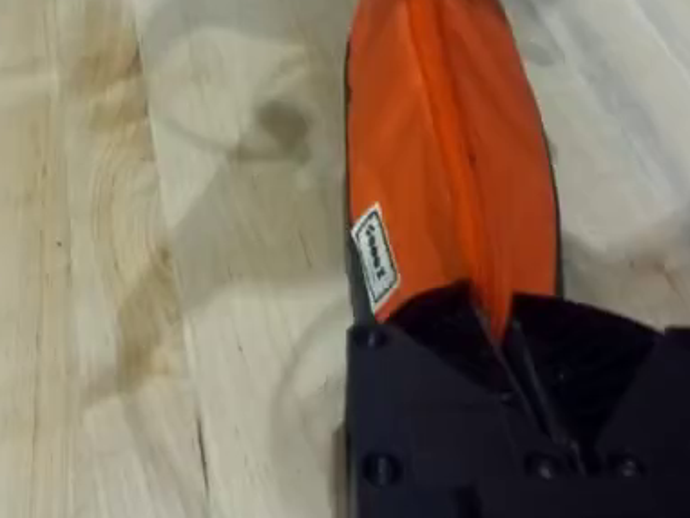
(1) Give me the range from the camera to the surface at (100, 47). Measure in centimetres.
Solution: Roughly 38.2 centimetres
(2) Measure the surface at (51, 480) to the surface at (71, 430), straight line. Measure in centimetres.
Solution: Roughly 2.0 centimetres
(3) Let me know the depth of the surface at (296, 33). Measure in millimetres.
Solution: Roughly 379 millimetres
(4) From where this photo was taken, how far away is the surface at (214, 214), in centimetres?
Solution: Roughly 32.1 centimetres
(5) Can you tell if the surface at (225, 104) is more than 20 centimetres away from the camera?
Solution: Yes
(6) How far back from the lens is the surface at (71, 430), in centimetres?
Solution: Roughly 27.3 centimetres
